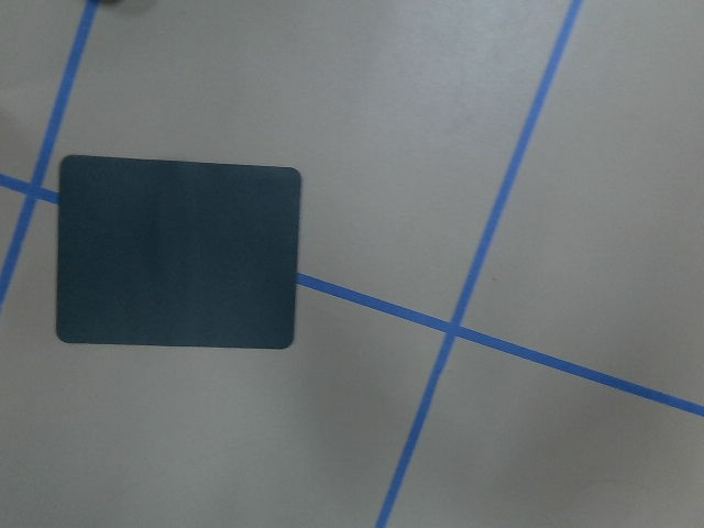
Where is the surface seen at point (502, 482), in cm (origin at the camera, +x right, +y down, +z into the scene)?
(14.5, 21.4, 49.1)

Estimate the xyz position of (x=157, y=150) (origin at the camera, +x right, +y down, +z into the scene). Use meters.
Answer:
(-0.170, -0.098, 0.444)

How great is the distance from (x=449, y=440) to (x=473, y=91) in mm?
327

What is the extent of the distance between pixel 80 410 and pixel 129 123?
25.9cm

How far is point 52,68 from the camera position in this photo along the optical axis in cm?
43.3

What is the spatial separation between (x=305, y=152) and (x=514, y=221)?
204 millimetres

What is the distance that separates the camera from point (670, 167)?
0.482 m

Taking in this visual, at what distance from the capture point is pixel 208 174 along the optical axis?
449 millimetres

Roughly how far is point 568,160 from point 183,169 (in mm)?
352

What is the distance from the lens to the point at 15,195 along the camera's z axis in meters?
0.437

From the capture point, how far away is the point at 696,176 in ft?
1.589

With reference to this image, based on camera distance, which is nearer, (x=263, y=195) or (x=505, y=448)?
(x=263, y=195)

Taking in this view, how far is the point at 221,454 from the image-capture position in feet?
1.534

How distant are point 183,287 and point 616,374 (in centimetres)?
41.9

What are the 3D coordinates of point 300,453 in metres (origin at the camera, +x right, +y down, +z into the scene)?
(-0.048, 0.179, 0.473)

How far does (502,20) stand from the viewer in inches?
18.11

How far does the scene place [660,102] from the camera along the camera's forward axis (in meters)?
0.477

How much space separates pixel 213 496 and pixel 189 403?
91 mm

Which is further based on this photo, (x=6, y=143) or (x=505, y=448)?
(x=505, y=448)

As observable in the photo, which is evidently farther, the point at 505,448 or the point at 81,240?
the point at 505,448

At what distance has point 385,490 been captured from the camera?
0.482 m
